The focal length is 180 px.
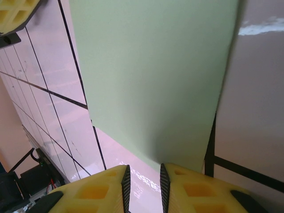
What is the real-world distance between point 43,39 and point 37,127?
29.2 centimetres

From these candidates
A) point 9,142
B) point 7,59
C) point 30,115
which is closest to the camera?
point 7,59

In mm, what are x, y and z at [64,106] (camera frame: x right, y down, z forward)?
(-82, -2, 185)

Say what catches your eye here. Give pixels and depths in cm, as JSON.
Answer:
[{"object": "sheet", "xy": [155, 75], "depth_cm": 7.5}]

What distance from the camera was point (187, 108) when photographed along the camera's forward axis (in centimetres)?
6.9

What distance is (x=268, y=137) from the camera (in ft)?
0.169

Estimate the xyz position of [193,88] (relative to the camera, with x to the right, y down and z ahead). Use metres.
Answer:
(0.019, -0.007, 0.064)

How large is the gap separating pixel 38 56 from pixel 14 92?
14.04 inches

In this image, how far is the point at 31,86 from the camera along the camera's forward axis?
0.270 m

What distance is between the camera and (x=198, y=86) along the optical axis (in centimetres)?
6.2

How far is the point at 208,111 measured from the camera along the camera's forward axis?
63 mm

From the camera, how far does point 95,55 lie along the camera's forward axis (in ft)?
0.337

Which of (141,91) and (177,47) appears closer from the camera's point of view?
(177,47)

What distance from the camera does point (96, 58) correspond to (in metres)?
0.104

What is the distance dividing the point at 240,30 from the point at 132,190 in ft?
0.428

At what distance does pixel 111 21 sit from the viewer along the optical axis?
82 millimetres

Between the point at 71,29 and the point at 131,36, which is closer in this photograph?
the point at 131,36
